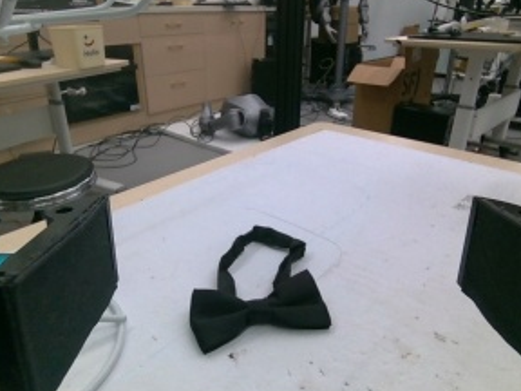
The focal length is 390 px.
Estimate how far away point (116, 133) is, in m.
2.78
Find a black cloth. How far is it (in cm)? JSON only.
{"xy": [292, 308], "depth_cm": 28.5}
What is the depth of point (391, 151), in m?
0.62
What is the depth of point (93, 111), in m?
2.66
